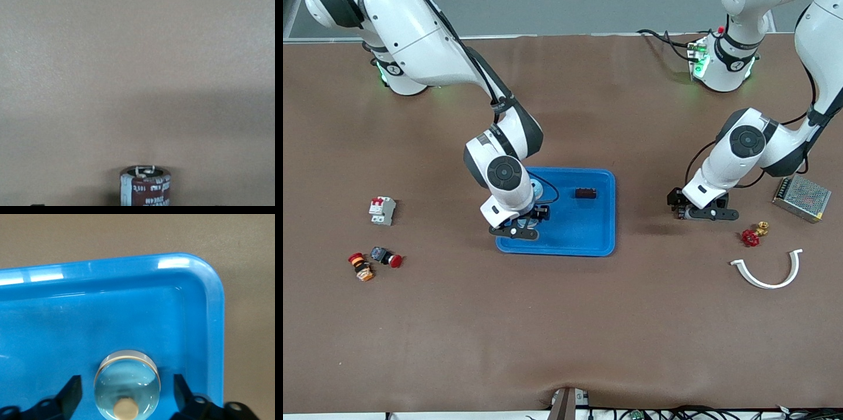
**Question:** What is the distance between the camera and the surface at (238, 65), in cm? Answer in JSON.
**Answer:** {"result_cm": 17.9}

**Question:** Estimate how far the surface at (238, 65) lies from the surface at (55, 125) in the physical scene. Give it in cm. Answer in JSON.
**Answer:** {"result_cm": 12.1}

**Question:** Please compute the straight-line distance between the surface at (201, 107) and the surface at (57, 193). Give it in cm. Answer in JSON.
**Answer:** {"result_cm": 10.8}

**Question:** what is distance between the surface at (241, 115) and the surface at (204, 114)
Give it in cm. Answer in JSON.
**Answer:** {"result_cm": 2.4}

